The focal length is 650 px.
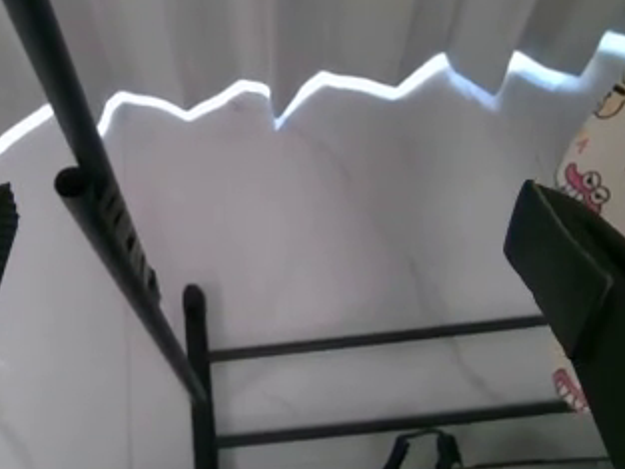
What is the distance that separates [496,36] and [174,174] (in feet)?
2.208

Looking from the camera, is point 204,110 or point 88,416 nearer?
point 88,416

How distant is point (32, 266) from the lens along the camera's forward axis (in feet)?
3.786

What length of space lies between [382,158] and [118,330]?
60.6 centimetres

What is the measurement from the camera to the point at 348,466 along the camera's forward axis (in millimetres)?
1066

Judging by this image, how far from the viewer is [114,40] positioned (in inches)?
45.54

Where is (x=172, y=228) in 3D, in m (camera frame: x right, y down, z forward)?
(-0.270, -0.011, 1.222)

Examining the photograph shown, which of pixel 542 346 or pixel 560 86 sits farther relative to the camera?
pixel 560 86

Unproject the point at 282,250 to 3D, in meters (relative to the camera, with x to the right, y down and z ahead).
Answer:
(-0.059, 0.030, 1.221)

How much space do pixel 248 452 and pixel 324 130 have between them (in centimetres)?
63.7

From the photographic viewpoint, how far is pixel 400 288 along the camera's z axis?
120.9 cm

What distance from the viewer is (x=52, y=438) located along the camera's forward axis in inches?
40.62

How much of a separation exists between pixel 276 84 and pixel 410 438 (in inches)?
27.39

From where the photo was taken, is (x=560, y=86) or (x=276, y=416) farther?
(x=560, y=86)

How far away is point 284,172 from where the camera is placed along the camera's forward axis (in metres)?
1.283

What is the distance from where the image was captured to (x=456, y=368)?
1155mm

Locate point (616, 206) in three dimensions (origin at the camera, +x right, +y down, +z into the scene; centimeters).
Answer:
(23.5, -2.2, 54.9)

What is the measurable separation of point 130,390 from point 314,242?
0.429m

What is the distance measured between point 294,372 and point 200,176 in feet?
1.386

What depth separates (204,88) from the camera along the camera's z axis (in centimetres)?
130.5

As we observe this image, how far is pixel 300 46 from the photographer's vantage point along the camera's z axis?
1.242 meters
